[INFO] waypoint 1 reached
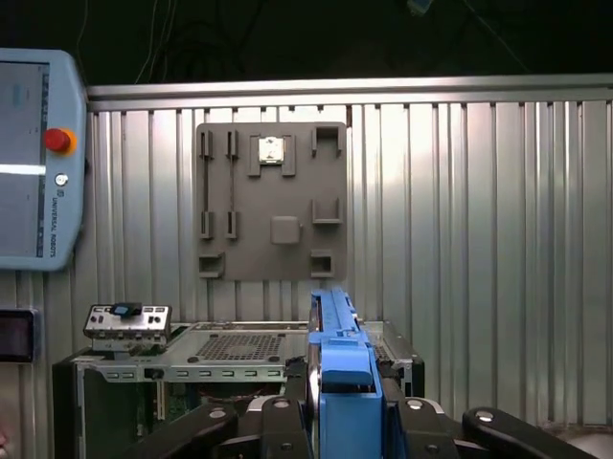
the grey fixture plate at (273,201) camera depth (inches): 20.6
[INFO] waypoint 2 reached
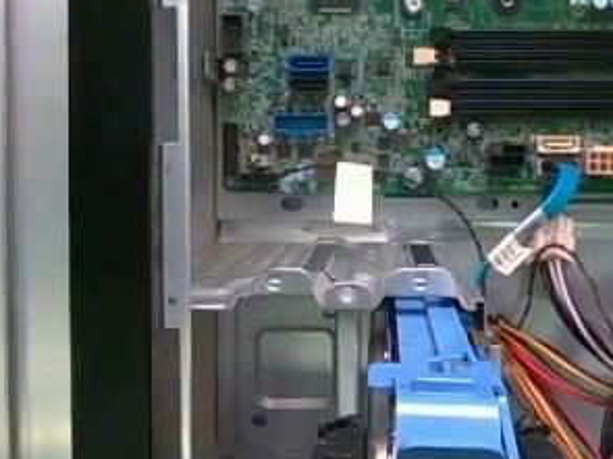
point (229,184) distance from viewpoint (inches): 13.7
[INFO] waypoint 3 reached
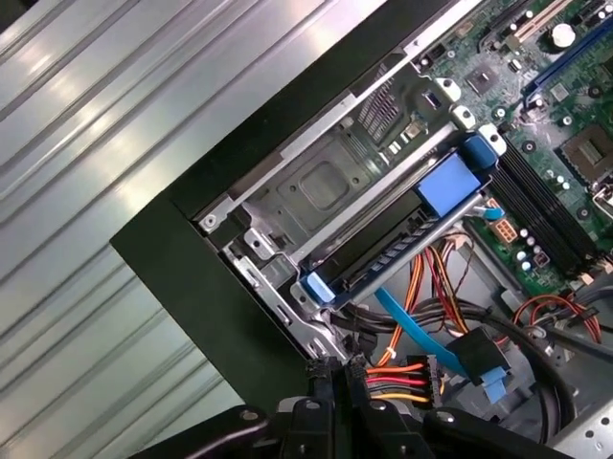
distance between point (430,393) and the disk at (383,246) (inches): 2.9
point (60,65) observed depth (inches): 13.9
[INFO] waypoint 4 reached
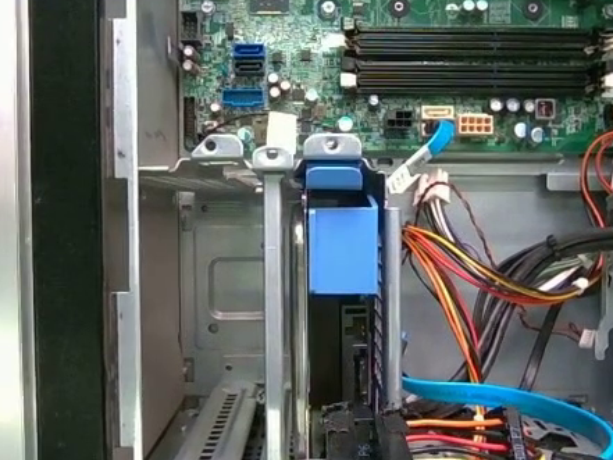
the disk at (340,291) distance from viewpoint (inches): 6.6
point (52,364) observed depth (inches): 6.0
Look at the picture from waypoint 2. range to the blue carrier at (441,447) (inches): 5.0
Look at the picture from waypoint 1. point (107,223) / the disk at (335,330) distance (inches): 18.4
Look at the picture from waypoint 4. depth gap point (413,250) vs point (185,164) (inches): 3.8
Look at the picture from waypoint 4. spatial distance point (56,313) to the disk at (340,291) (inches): 3.2
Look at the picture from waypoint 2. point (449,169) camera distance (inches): 13.3
